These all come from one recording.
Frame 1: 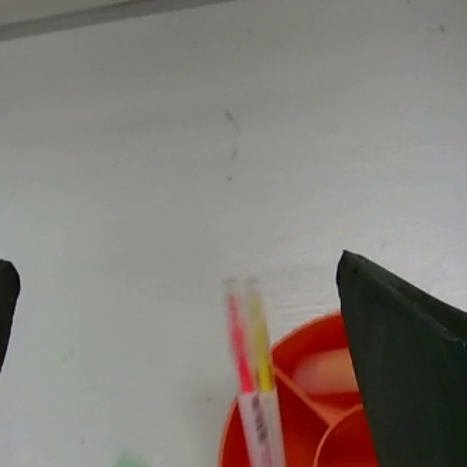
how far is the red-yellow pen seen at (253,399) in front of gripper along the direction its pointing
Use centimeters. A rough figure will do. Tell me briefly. Around 1 centimetre forward.
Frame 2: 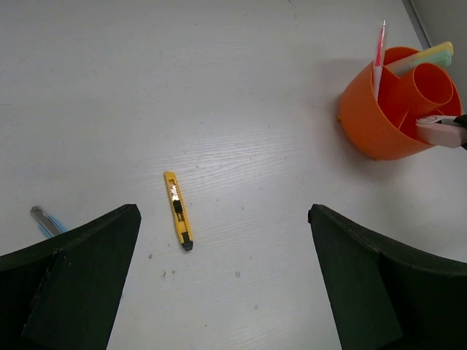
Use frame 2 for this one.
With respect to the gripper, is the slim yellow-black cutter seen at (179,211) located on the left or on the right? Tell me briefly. Left for the slim yellow-black cutter seen at (179,211).
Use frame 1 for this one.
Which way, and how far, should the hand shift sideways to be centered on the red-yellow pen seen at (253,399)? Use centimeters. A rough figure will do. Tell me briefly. Probably 3 centimetres to the right.
